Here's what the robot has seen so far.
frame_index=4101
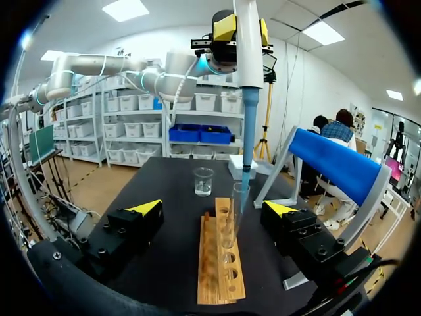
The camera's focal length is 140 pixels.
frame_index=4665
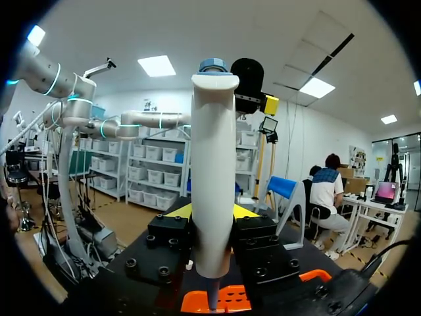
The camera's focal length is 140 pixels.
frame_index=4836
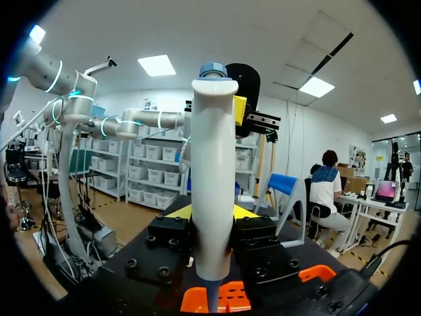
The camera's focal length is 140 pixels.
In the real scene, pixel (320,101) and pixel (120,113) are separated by 16.3 ft, point to point.
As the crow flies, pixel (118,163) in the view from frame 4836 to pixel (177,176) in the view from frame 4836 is 4.2 ft.
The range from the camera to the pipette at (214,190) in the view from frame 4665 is 0.2 ft.
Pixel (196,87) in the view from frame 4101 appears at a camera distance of 6.7 ft.
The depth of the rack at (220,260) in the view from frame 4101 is 0.6 ft.
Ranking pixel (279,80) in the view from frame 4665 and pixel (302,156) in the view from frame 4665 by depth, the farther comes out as pixel (302,156) in the view from frame 4665.
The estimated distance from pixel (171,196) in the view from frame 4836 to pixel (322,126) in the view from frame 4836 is 12.6 ft.
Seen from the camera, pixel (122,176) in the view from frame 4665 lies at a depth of 7.9 ft.
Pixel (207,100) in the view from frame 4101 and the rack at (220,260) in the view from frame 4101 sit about 5.9 ft from each other.
